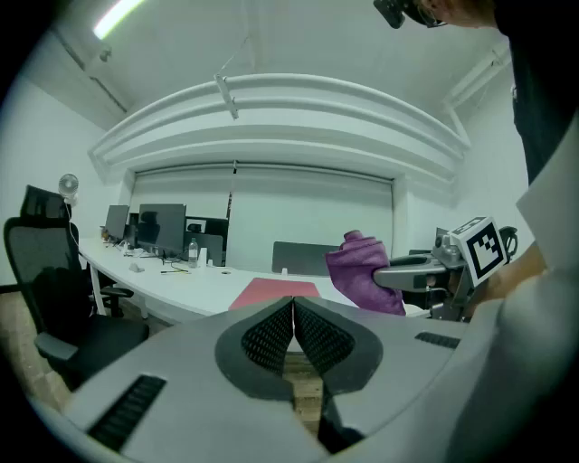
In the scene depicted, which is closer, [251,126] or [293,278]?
[293,278]

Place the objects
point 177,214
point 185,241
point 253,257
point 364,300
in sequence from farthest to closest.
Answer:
1. point 253,257
2. point 185,241
3. point 177,214
4. point 364,300

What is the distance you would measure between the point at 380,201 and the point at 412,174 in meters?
0.474

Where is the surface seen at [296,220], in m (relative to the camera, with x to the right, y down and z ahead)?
(0.053, -0.098, 1.281)

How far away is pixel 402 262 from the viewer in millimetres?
195

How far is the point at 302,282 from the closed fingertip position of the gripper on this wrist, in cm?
79.8

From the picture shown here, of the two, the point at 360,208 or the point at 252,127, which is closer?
the point at 252,127

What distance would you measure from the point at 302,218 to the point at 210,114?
1410mm

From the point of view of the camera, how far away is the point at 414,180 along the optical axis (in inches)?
43.93

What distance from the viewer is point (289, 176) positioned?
1.305 metres

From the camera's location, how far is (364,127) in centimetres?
102.6

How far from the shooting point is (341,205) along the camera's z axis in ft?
4.244

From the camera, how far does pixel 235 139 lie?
1.169 meters

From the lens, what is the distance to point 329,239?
50.13 inches

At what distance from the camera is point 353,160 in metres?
1.119

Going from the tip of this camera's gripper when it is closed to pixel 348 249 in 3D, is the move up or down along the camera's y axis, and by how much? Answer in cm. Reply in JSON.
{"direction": "up", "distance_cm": 2.5}

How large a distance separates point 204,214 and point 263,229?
2.133 ft

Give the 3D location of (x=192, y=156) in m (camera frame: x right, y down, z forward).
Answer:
(-1.019, -0.765, 1.136)

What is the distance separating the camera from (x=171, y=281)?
0.559 meters

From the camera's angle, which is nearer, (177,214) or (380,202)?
(177,214)

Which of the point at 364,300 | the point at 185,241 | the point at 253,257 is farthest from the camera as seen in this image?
the point at 253,257

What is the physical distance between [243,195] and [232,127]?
0.657 metres

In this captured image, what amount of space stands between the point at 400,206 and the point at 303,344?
1619 millimetres

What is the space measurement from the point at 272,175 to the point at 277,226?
0.513 m

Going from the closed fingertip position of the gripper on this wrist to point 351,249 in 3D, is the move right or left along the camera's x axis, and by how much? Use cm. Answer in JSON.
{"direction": "right", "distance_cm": 8.3}

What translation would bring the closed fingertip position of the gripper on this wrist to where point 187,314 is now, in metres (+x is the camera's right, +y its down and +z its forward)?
(-0.402, 0.268, 0.292)

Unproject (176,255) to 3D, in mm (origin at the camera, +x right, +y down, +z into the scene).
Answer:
(-948, 208, 939)
